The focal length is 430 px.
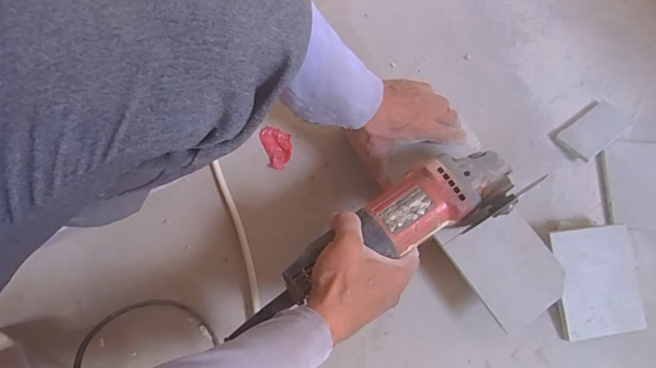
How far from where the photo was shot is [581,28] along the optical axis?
64.4cm

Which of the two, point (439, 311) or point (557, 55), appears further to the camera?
point (557, 55)

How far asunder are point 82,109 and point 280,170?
1.102ft

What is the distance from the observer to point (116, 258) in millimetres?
516

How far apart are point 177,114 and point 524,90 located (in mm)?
527

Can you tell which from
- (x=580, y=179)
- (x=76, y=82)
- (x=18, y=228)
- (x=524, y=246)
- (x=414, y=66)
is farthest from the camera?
(x=414, y=66)

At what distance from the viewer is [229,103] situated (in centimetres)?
23.6

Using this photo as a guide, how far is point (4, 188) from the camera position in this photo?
259mm

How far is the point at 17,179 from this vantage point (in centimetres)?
25.4

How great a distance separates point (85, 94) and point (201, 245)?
33.1cm

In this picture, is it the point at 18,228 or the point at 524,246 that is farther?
the point at 524,246

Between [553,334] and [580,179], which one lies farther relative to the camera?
[580,179]

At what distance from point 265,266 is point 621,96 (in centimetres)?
53.7

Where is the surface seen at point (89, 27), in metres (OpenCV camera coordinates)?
(-0.113, -0.074, 0.204)

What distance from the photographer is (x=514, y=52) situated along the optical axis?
2.062 ft

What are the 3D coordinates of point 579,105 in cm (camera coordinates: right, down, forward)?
(34.6, -10.8, 59.3)

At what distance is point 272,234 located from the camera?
53.6cm

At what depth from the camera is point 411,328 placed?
49.4cm

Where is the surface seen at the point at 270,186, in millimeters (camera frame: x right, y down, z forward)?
(-74, 3, 549)

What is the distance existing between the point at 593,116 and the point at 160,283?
1.973 ft

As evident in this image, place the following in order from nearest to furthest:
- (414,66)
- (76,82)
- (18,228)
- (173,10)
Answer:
(173,10), (76,82), (18,228), (414,66)

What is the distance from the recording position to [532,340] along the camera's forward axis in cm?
49.3
